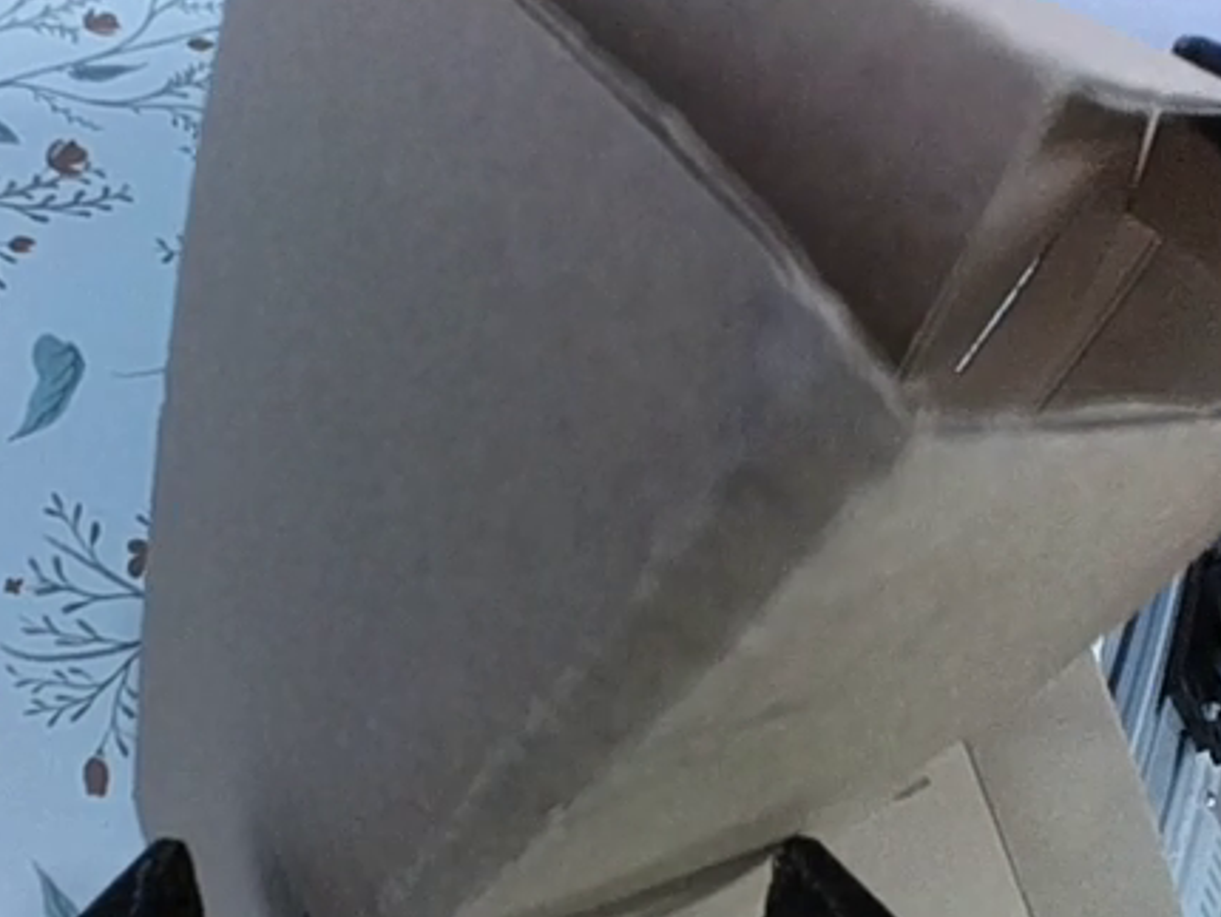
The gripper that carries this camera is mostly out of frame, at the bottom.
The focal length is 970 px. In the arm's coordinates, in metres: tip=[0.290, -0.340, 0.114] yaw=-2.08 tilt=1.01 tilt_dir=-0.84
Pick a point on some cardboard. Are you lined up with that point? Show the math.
Cardboard: pixel (665, 234)
Going straight down, the gripper lands at: (233, 880)
Gap right in the image ≈ -0.025 m, after correcting for the viewing angle (in raw pixels, the point is right of the landing spot)
Gap up in the image ≈ 0.031 m
Image right, in the arm's axes = (cos(yaw), sin(yaw)) = (cos(-2.08), sin(-2.08)) = (-0.487, -0.873)
Image up, in the arm's axes = (-sin(yaw), cos(yaw)) = (0.873, -0.487)
Move = gap right × image right + gap up × image up = -0.025 × (-0.487, -0.873) + 0.031 × (0.873, -0.487) = (0.039, 0.007) m
Goal = tip + move = (0.290, -0.340) + (0.039, 0.007) = (0.329, -0.333) m
Length of the move = √(0.039² + 0.007²) = 0.040 m
Lined up (within 0.02 m)? 0.040 ≥ 0.02, so no
